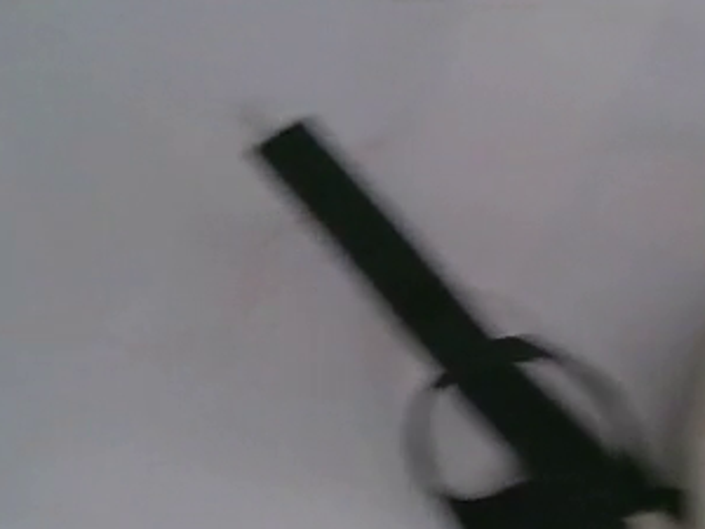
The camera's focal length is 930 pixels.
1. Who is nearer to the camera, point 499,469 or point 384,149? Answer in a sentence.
That would be point 499,469.
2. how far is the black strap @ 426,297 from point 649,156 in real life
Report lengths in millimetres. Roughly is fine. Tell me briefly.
Somewhere around 105 mm.
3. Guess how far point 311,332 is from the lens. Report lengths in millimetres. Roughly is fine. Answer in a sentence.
Its depth is about 299 mm.
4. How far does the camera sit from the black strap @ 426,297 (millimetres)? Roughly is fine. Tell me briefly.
Close to 306 mm.
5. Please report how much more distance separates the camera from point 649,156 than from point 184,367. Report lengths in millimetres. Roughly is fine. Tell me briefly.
By about 47 mm.
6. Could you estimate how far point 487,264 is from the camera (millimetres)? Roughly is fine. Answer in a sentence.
It's about 314 mm away.
